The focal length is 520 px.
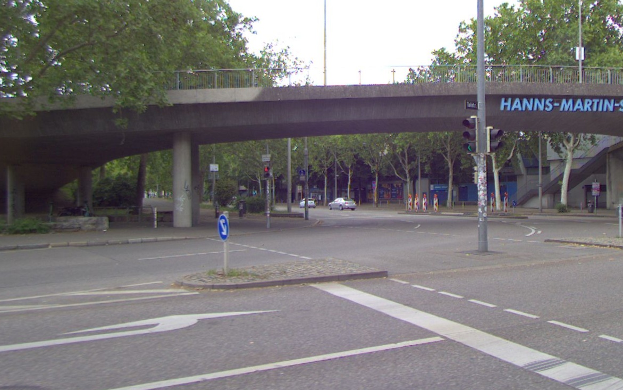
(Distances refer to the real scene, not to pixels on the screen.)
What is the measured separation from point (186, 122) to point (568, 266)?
1781 centimetres

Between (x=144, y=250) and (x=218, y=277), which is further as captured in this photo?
(x=144, y=250)

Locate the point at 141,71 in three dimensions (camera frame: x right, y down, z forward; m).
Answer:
(-5.20, -3.65, 16.50)

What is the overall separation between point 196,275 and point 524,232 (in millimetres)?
13317

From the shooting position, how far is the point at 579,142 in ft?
157

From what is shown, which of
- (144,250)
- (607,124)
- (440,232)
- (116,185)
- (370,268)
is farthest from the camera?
(116,185)

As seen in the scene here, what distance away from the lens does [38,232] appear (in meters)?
17.7

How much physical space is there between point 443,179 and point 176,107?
182 ft

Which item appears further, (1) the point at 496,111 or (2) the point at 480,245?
(1) the point at 496,111

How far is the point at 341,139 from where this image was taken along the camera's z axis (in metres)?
76.8

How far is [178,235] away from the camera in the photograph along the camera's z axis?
18.7 meters

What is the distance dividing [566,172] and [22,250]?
55.8 metres

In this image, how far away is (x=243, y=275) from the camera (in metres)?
8.22

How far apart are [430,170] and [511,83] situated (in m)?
47.4

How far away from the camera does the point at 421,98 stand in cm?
2409

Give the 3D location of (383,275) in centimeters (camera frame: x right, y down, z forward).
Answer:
(122, 131, 879)

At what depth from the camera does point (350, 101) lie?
934 inches

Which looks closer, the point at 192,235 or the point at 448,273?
the point at 448,273

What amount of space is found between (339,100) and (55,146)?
15.8 metres

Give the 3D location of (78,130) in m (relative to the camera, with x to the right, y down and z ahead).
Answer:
(-10.01, -2.71, 23.52)

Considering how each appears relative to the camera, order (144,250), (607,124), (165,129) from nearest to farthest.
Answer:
1. (144,250)
2. (165,129)
3. (607,124)

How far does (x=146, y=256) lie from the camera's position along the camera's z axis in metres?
11.9

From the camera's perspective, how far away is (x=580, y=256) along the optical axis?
11313 millimetres
